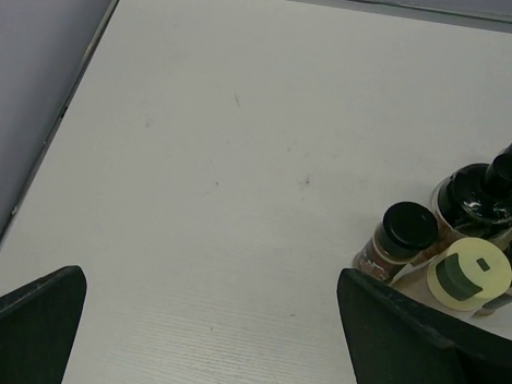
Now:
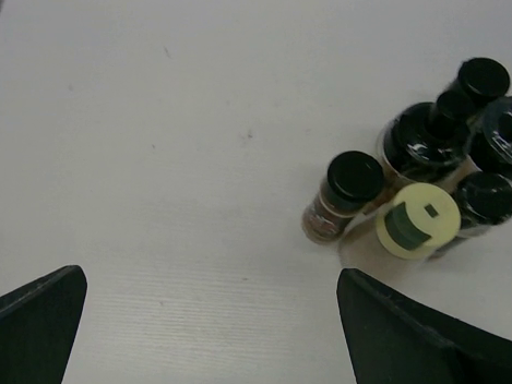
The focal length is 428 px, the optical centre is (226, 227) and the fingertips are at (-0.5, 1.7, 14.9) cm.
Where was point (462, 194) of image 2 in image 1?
out of view
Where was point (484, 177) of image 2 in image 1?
out of view
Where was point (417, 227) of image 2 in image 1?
[468, 278]
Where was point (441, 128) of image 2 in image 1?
[496, 188]
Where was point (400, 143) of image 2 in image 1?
[454, 199]
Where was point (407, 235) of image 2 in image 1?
[458, 284]
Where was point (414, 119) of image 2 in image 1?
[469, 178]
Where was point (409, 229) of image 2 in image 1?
[461, 279]
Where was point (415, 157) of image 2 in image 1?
[469, 213]
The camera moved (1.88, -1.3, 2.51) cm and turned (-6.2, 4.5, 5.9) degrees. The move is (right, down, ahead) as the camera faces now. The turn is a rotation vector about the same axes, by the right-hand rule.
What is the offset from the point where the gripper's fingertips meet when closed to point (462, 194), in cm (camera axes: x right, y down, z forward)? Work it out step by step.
In image 1: out of view, so can't triangulate
Depth ≈ 29.2 cm
Right of the camera = (x − centre x) × depth ÷ focal length = (462 − 226) × 29.2 ÷ 428 = 16.1 cm
Down from the camera = (y − centre y) × depth ÷ focal length = (194 − 227) × 29.2 ÷ 428 = -2.3 cm
From the fingertips = (right, down, depth) − fingertips = (16.1, -2.3, 29.2) − (-0.5, 1.7, 14.9) = (16.6, -4.0, 14.3) cm
Would the fingertips close on that exact spot? no
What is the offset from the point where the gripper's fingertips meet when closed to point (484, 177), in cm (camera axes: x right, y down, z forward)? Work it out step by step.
In image 1: out of view, so can't triangulate
Depth ≈ 29.3 cm
Right of the camera ≈ 17.8 cm
Down from the camera ≈ -3.5 cm
From the fingertips = (right, down, depth) − fingertips = (17.8, -3.5, 29.3) − (-0.5, 1.7, 14.9) = (18.3, -5.2, 14.4) cm
Would the fingertips close on that exact spot? no
